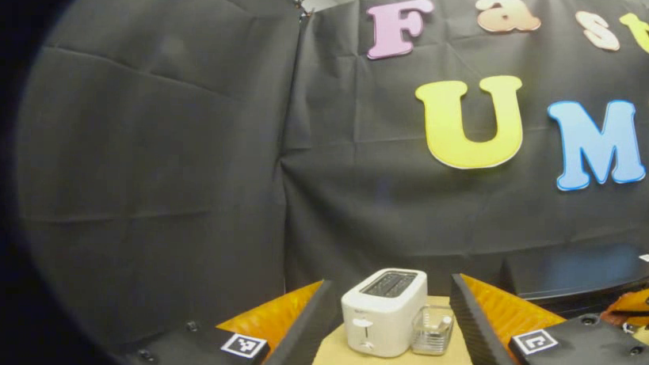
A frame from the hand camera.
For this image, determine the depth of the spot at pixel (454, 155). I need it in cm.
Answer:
Somewhere near 72.0 cm.
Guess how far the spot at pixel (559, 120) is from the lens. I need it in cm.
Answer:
Looks like 52.4 cm.
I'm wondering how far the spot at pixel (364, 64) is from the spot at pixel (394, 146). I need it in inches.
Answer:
18.4 in
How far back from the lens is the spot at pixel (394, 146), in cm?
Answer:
I'd estimate 83.6 cm.
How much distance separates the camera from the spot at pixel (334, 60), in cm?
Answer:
Looks like 105.6 cm.
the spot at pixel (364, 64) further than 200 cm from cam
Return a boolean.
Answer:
False
